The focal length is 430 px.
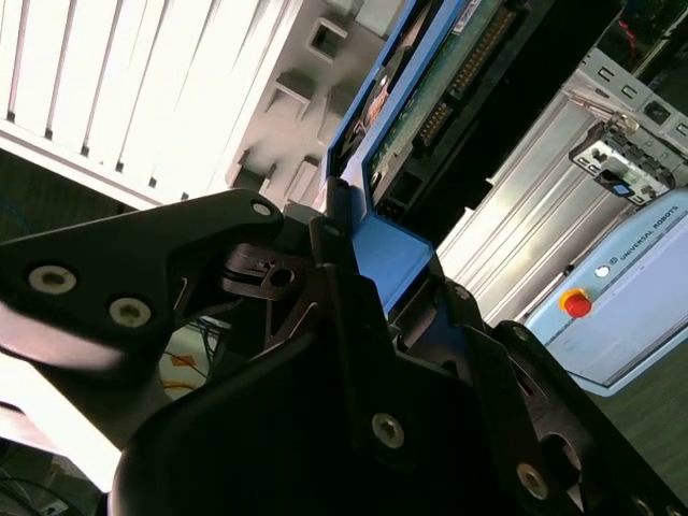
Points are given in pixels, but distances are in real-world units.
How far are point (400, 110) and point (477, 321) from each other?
0.08m

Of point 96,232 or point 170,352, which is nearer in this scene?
point 96,232

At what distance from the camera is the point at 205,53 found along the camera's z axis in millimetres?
429

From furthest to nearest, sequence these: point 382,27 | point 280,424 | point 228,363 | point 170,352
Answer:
point 170,352
point 228,363
point 382,27
point 280,424

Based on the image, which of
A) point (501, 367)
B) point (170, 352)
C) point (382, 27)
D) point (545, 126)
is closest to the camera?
point (501, 367)

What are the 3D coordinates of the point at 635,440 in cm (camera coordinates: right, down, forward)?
(144.7, 91.4, 208.2)

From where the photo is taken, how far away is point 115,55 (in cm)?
43.1

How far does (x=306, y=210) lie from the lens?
0.428ft

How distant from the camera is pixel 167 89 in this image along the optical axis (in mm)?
448

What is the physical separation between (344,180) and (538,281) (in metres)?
0.49

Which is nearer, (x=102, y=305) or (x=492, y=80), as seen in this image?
(x=102, y=305)

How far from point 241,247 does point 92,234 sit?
0.03 metres

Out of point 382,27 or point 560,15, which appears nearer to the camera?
point 560,15

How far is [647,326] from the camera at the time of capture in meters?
0.58

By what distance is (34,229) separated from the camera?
4.829ft

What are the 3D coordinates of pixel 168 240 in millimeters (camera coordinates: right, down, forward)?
(-35, -3, 86)

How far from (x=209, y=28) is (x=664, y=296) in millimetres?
630

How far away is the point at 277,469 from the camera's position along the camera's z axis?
0.198 feet

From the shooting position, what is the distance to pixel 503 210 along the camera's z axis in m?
0.52

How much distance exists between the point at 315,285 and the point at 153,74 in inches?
17.22

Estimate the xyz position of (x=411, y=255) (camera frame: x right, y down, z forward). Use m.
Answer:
(0.021, 0.000, 0.133)

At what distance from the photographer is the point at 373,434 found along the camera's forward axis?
6.6cm

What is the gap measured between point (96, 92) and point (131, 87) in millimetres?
40
